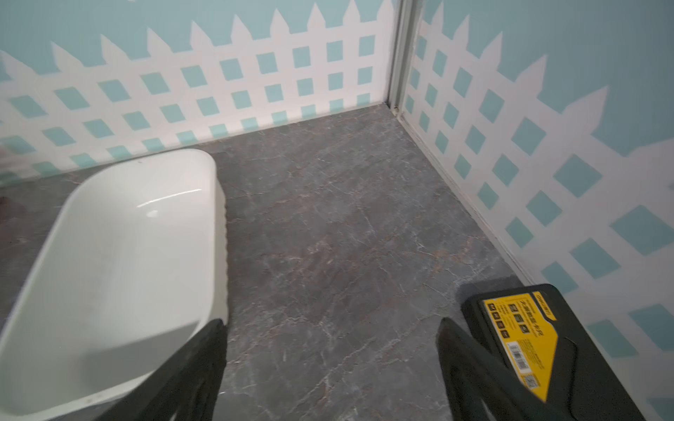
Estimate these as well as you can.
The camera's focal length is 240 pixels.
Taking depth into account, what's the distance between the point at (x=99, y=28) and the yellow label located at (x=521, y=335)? 59.4 cm.
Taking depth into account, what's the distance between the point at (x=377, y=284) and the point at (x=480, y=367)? 20.0 cm.
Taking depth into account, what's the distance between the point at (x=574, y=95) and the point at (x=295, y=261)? 31.6 cm.
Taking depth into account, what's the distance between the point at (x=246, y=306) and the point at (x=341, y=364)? 11.3 cm.
